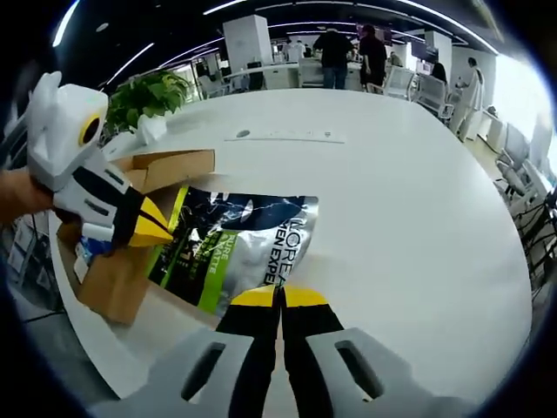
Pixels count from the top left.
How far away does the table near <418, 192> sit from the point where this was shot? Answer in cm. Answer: The table near <418, 192> sits about 23.4 centimetres away.
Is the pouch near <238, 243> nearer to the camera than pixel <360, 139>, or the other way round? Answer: Pretty sure it's the pouch near <238, 243>.
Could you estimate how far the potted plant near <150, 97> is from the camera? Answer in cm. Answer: Its depth is about 44.6 centimetres.
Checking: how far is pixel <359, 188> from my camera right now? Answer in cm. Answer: It's 25.6 centimetres away.
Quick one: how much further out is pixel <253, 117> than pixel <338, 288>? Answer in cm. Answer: Roughly 36.9 centimetres.
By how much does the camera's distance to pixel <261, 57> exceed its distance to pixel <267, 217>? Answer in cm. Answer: Pixel <261, 57> is 353.9 centimetres farther back.
